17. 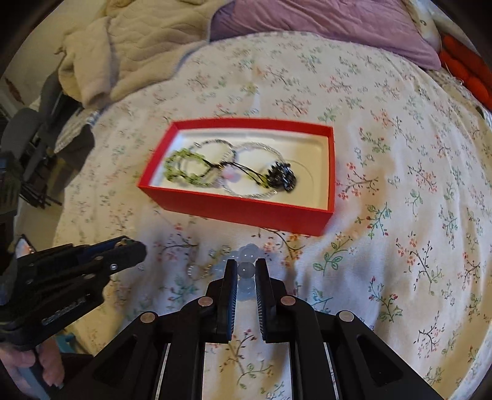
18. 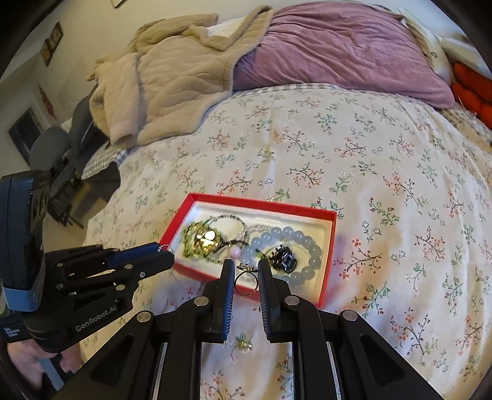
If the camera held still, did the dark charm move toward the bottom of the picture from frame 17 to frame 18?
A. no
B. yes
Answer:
B. yes
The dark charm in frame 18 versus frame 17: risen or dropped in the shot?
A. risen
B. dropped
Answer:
B. dropped
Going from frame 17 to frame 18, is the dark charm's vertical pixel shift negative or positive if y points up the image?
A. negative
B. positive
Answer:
A. negative
